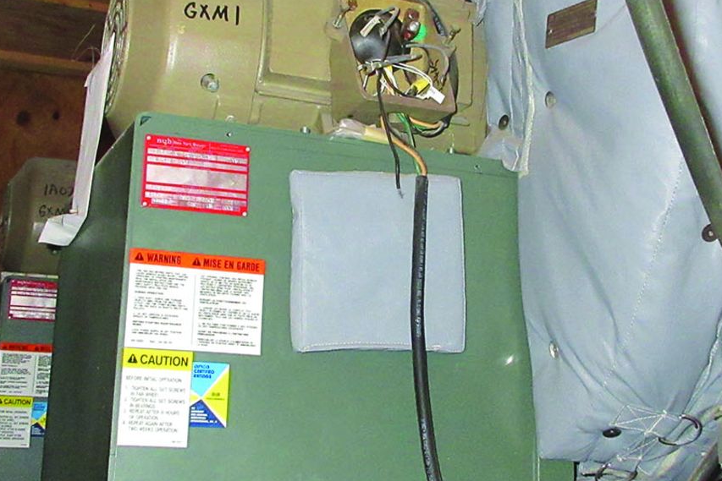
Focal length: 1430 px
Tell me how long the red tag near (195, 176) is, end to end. 0.13 metres
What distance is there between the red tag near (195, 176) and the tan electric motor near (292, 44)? 0.23 metres
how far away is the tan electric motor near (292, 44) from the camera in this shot 1.82 metres
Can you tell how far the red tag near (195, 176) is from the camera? 1.70 metres
